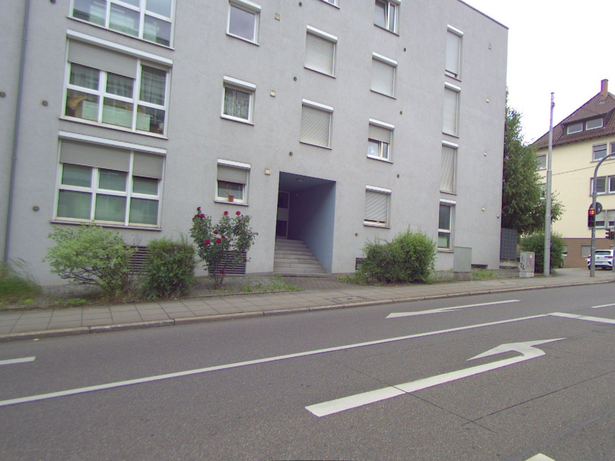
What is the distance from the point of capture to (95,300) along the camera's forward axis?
8.52 meters

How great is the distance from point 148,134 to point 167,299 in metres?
5.30

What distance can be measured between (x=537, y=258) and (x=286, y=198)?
1255cm

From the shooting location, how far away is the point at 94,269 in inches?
365

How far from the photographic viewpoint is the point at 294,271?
557 inches

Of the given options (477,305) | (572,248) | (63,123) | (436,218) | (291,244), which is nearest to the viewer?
(477,305)

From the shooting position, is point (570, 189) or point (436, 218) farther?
point (570, 189)

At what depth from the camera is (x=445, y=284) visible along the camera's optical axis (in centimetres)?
1245

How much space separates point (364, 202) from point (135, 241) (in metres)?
8.97

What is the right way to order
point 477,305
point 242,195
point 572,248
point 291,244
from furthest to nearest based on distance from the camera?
point 572,248, point 291,244, point 242,195, point 477,305

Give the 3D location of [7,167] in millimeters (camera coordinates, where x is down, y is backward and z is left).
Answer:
(-1569, -9916, 7745)

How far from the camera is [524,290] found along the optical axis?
12.2 metres

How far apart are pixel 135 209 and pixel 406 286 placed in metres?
8.72

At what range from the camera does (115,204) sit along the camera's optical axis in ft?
37.3

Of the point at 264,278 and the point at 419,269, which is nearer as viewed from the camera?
the point at 264,278

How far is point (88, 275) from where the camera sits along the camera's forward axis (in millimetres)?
10832

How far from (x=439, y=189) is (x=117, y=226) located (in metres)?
13.8

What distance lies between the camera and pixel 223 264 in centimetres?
1106

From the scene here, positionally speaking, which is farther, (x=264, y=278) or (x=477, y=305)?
(x=264, y=278)

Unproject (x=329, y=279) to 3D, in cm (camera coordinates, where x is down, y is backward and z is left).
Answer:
(166, -1338, -76)

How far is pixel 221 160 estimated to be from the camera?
12.7 metres

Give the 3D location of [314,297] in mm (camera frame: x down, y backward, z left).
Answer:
(1662, -9762, -173)

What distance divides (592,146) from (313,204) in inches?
1250
